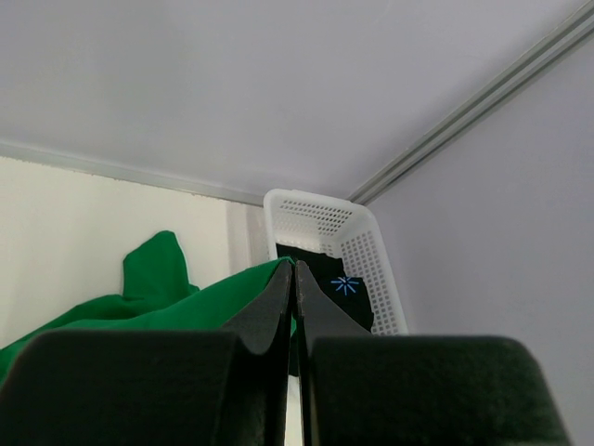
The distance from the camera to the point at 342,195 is 80.2cm.
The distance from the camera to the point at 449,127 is 61.4cm.
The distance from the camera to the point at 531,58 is 51.0cm.
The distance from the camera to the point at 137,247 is 56.0cm.
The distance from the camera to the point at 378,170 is 73.4cm.
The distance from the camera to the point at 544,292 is 48.4cm.
